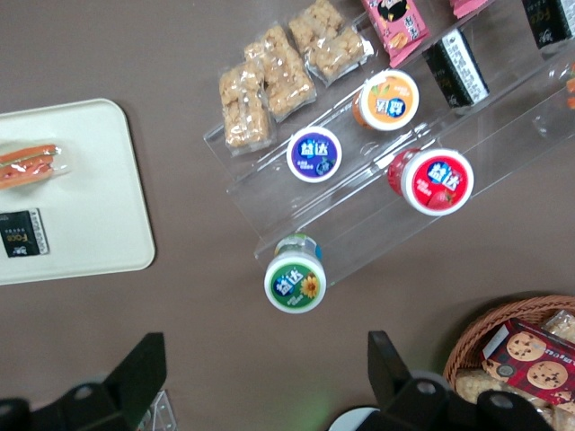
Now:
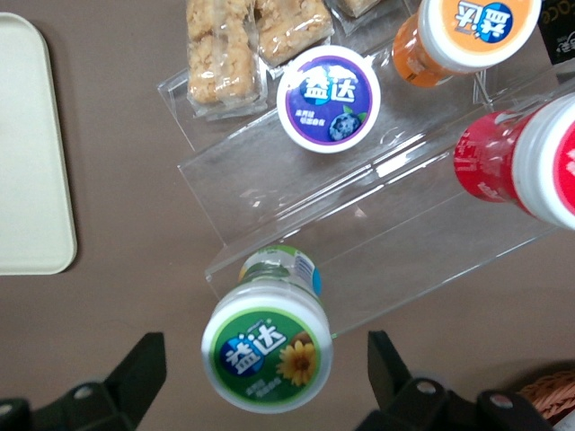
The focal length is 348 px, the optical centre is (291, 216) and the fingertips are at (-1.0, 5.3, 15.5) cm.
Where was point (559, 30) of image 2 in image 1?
[447, 92]
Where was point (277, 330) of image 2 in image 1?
[298, 272]
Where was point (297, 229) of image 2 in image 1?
[305, 223]
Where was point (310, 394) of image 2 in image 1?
[317, 301]
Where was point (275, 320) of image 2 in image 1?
[297, 268]
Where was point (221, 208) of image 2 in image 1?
[256, 214]
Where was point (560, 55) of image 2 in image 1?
[451, 105]
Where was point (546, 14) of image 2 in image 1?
[439, 83]
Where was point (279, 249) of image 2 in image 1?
[295, 236]
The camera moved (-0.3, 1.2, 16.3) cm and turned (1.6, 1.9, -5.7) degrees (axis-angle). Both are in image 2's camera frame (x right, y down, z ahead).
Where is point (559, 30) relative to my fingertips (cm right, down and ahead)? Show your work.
In image 1: (447, 92)
Lens distortion: small
With the camera's turn undone = (447, 92) rotated by (-1.6, -1.9, 5.7) degrees = (443, 120)
Parallax in x = 443 - 559 = -116 px
Pixels from centre = 443 - 291 = 152 px
Depth = (focal length · move right - pixels from centre · move ahead) / parallax = (348 · (-0.3) - 152 · 16.3) / (-116) = (-104.4 - 2477.6) / (-116) = -2582 / (-116) = 22.3 cm
Right of the camera ≈ 17.4 cm
Down from the camera ≈ -12.1 cm
Offset = (right, down, depth) - fingertips = (17.4, -12.1, 22.3) - (-1.0, 5.3, 15.5) = (18.4, -17.4, 6.8) cm
If I closed now, would that point be between the fingertips? no
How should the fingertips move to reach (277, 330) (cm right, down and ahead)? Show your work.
In image 1: (298, 272)
Lens distortion: small
With the camera's turn undone = (298, 272) rotated by (-1.6, -1.9, 5.7) degrees = (280, 282)
Parallax in y = 282 - 330 = -48 px
Pixels from centre = 282 - 216 = 66 px
Depth = (focal length · move down - pixels from centre · move ahead) / parallax = (348 · 1.2 - 66 · 16.3) / (-48) = (417.6 - 1075.8) / (-48) = -658.2 / (-48) = 13.7 cm
Right of the camera = (x - centre x) · depth / focal length = (277 - 291) · 13.7 / 348 = -0.6 cm
Down from the camera = (y - centre y) · depth / focal length = (330 - 216) · 13.7 / 348 = 4.5 cm
Offset = (right, down, depth) - fingertips = (-0.6, 4.5, 13.7) - (-1.0, 5.3, 15.5) = (0.4, -0.8, -1.8) cm
If I closed now, would that point be between the fingertips? yes
